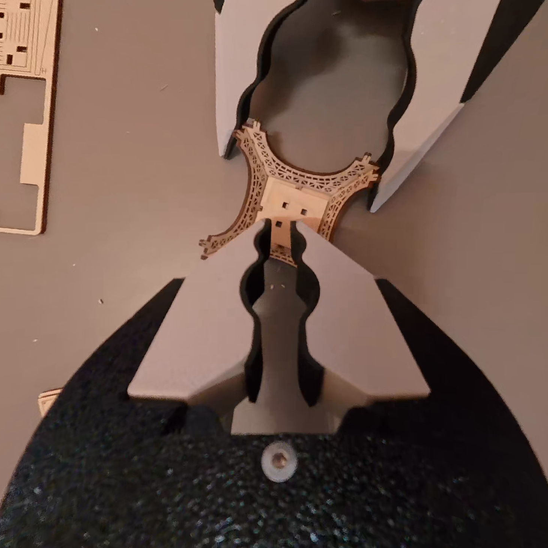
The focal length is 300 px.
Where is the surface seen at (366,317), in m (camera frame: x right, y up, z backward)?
(0.026, -0.011, -0.083)

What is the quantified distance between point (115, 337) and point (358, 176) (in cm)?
12.7

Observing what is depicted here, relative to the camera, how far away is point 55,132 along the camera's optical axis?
0.553ft

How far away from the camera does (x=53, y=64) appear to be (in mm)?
162

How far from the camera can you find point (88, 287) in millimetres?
177

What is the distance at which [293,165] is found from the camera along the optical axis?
0.519 ft

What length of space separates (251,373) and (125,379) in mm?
28

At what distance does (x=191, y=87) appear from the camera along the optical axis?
0.165 metres

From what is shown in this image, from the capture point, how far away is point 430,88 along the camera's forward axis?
110 millimetres

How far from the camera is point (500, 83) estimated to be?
0.160 metres

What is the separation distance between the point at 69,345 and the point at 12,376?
37 mm

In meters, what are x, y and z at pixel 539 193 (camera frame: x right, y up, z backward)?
(0.153, 0.047, -0.165)

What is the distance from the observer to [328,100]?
6.44 inches

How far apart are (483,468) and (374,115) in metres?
0.167

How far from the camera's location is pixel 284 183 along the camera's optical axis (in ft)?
0.528

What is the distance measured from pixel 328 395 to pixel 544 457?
197mm

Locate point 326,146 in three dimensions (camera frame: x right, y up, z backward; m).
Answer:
(0.031, 0.074, -0.166)
